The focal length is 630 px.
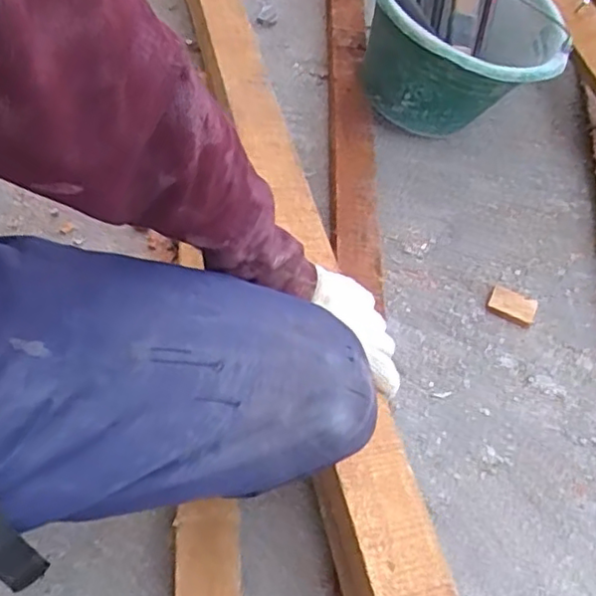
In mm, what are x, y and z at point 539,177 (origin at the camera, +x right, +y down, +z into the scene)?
(327, -164, 837)

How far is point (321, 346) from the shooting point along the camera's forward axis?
1.435ft

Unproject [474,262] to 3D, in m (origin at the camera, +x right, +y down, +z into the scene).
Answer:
(0.217, -0.045, 0.770)

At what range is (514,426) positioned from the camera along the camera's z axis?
66.5 centimetres

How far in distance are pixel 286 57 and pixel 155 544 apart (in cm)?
70.1

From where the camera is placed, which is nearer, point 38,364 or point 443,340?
point 38,364

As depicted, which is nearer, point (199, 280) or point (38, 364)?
point (38, 364)

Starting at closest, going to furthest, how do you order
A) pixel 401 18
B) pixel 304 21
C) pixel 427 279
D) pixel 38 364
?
pixel 38 364 → pixel 401 18 → pixel 427 279 → pixel 304 21

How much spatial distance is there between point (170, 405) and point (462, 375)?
1.290 ft

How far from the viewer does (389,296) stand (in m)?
0.74

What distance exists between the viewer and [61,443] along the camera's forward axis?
1.240 feet

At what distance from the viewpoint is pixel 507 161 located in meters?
0.85

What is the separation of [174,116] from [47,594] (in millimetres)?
453

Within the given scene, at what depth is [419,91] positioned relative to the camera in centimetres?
76.3

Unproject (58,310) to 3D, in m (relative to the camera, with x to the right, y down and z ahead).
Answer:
(-0.151, 0.008, 0.397)

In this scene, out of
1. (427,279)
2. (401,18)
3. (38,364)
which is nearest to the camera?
(38,364)

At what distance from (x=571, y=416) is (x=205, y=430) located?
1.448 feet

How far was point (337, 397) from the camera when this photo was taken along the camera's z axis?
425 mm

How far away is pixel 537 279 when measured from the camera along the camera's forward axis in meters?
0.75

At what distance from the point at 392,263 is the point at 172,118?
1.487 feet

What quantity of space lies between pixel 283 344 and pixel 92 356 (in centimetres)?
12.4

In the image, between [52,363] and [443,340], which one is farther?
[443,340]

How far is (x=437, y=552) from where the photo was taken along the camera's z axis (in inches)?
19.50
